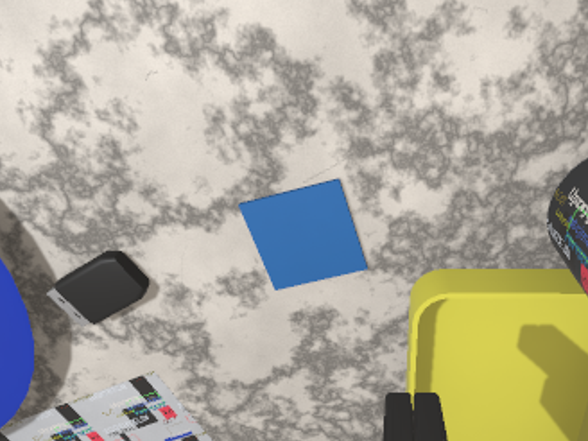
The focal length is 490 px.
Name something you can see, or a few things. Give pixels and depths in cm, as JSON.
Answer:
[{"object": "tray", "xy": [515, 388], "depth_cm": 27.1}, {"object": "plug", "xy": [101, 287], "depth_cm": 27.0}, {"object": "tile", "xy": [305, 233], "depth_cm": 24.9}]

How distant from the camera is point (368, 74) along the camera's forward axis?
0.702 ft

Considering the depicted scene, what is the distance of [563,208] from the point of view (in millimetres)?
203

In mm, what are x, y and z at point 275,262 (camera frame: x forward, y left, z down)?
(259, 8, 22)

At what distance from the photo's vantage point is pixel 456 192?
0.753 feet

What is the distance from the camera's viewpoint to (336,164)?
234mm

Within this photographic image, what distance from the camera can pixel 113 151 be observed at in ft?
0.82

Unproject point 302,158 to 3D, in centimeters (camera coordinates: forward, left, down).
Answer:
(23.5, -0.6, -2.9)

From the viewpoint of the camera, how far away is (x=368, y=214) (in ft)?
0.79

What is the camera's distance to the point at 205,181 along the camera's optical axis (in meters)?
0.25

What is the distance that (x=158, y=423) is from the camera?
1.068 feet
